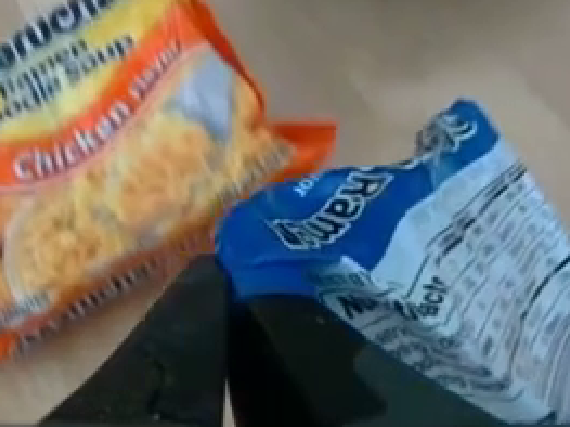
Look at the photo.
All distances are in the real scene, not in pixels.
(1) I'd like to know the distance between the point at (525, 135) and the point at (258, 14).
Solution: They're about 10.6 cm apart.
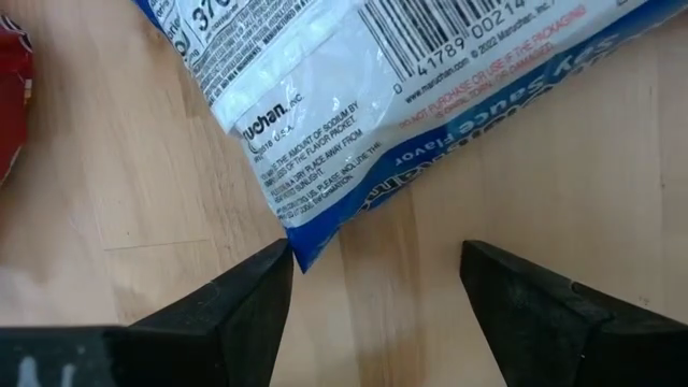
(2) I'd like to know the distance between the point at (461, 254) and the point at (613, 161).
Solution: They're about 4.6 cm apart.
